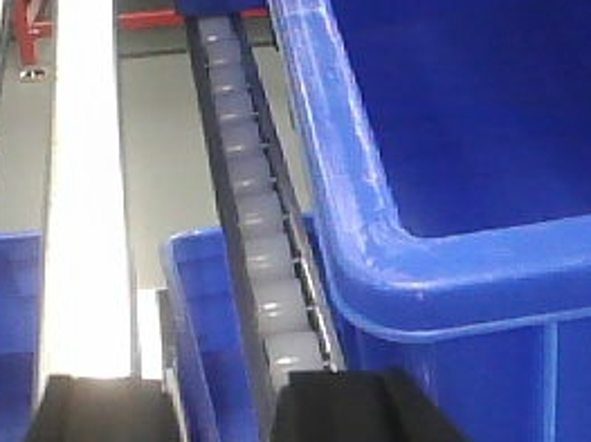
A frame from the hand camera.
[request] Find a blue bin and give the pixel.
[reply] (583, 149)
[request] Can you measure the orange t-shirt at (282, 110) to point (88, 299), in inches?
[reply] This image doesn't seem to have an orange t-shirt in it.
